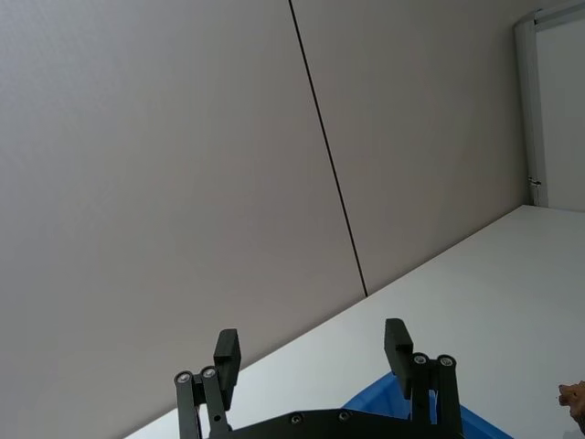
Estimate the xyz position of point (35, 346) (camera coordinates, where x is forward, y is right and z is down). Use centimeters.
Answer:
(41.4, -30.0, 15.3)

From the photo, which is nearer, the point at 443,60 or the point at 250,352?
the point at 250,352

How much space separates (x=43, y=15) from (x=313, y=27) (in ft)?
1.053

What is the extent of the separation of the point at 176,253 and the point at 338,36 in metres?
0.382

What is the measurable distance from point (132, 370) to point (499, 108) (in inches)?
30.05

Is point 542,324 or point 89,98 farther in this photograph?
point 542,324

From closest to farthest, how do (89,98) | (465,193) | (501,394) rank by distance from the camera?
(501,394), (89,98), (465,193)

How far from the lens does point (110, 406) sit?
0.460 m

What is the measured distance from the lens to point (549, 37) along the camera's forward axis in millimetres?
608

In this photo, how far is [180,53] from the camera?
17.07 inches

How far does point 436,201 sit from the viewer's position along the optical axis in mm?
654

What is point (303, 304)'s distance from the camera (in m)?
0.566

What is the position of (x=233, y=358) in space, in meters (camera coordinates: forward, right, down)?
(0.166, -0.028, 0.067)

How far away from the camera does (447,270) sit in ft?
2.001

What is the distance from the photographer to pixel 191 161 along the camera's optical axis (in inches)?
18.08

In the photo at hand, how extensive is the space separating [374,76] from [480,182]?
1.035 feet

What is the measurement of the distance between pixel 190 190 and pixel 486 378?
41.1 cm

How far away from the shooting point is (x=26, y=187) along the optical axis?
0.387m

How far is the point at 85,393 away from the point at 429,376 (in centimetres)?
45.9

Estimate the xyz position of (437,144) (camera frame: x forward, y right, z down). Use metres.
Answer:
(0.634, 0.253, -0.122)

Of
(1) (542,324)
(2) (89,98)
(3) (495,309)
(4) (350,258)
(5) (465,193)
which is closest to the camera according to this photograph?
(2) (89,98)

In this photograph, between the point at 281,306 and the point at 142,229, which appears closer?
the point at 142,229

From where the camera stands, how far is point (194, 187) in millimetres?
465
